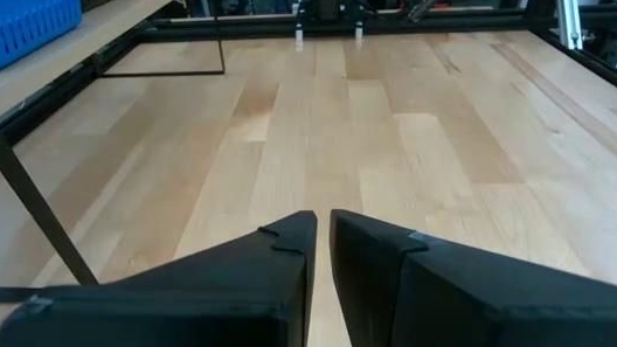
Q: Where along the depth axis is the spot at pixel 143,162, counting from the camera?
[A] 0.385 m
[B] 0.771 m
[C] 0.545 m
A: [A] 0.385 m
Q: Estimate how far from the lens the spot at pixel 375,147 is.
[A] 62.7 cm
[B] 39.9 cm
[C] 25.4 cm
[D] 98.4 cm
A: [B] 39.9 cm
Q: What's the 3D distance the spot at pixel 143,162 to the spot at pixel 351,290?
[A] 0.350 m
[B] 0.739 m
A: [A] 0.350 m
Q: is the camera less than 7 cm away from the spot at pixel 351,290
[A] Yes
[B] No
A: [B] No
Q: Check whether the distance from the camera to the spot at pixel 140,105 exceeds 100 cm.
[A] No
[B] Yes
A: [A] No
